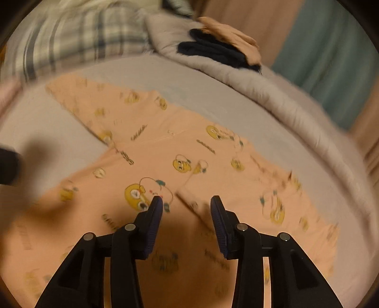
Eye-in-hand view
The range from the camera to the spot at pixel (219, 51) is 14.7 inches.
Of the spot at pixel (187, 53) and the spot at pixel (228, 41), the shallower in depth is the spot at pixel (228, 41).
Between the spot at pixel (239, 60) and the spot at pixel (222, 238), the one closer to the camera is the spot at pixel (222, 238).
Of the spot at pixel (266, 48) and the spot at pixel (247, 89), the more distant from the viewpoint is the spot at pixel (266, 48).
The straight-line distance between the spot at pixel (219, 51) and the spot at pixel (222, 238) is 20.3 inches.
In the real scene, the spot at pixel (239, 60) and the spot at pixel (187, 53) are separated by 7.4 inches, point to point.
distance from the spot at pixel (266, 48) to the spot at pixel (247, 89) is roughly 31.9 inches
